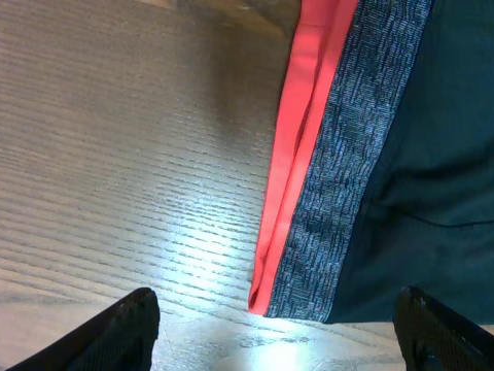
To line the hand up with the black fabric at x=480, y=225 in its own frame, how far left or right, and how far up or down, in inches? Right: 5.2 in and down: 1.8 in
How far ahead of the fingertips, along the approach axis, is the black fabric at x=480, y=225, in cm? 11.2 cm
